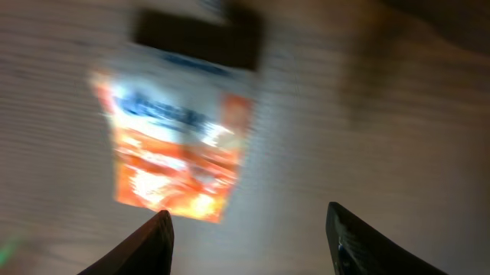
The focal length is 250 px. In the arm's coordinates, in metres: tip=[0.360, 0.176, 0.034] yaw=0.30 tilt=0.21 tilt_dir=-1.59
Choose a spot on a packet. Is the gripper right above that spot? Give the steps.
Packet: pixel (176, 99)
Spot straight below the gripper: (249, 151)
Offset right in the picture ≈ -0.023 m
Offset up in the picture ≈ 0.046 m
Picture right, in the arm's axes = (cos(yaw), sin(yaw)) = (cos(0.30), sin(0.30)) = (0.955, 0.296)
Picture up, in the arm's axes = (-sin(yaw), cos(yaw)) = (-0.296, 0.955)
Move = offset right × picture right + offset up × picture up = -0.023 × (0.955, 0.296) + 0.046 × (-0.296, 0.955) = (-0.036, 0.037) m
Target = tip + move = (0.360, 0.176) + (-0.036, 0.037) = (0.324, 0.213) m
Length of the move = √((-0.036)² + 0.037²) = 0.052 m
Lined up (within 0.02 m)? 0.052 ≥ 0.02, so no
